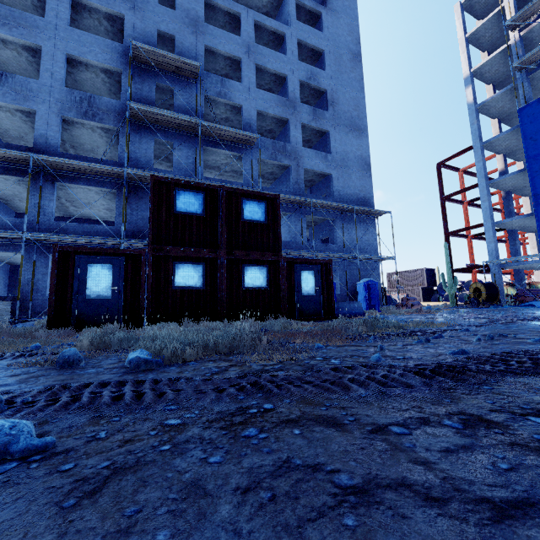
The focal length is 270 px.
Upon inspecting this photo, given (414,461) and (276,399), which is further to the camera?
(276,399)

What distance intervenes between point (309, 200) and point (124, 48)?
1537 centimetres

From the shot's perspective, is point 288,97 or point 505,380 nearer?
point 505,380

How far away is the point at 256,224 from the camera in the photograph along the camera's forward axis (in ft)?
34.9

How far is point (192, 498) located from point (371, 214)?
25080 millimetres

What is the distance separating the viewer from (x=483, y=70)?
2719 centimetres

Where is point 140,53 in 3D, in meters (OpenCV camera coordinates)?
(-7.99, -13.35, 16.66)

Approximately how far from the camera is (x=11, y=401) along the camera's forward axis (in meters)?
2.07

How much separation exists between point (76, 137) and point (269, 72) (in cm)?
1581

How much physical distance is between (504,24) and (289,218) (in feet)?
82.2

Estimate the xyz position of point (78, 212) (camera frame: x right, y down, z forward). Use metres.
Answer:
(-14.66, -4.42, 20.62)

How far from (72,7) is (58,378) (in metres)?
25.7

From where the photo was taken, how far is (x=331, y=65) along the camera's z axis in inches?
977

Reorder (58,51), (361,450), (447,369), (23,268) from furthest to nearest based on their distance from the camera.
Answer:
1. (58,51)
2. (23,268)
3. (447,369)
4. (361,450)

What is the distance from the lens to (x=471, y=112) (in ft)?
88.4

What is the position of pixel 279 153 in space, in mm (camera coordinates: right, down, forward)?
(760, -9091, 21156)

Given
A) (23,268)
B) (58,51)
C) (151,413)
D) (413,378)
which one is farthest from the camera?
(58,51)

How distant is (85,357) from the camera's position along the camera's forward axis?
3.84 meters

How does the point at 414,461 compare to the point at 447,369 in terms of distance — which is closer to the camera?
the point at 414,461

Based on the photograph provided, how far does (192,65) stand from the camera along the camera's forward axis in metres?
17.6

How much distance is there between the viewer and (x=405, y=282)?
1534 inches

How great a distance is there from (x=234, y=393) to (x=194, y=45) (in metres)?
24.8

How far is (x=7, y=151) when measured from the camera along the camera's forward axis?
505 inches
